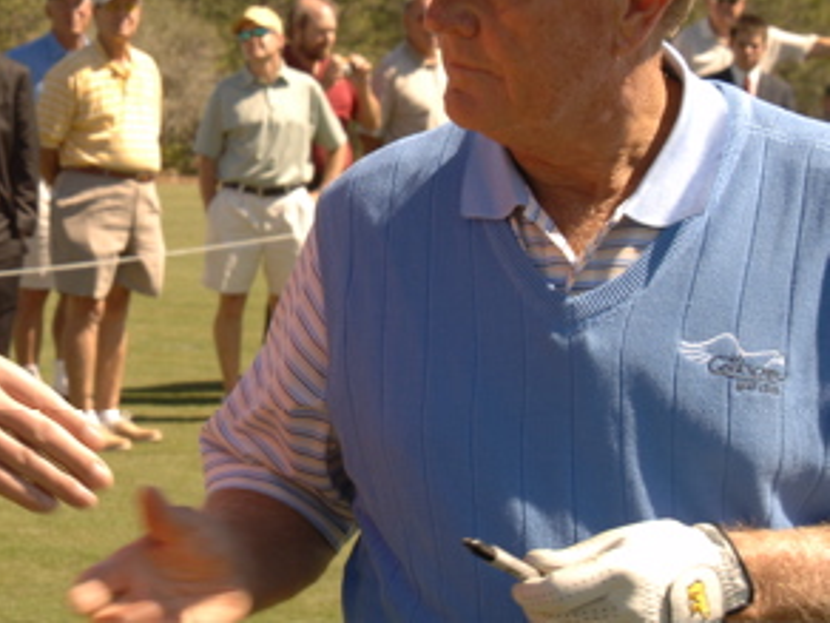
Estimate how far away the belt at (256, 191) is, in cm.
1310.0
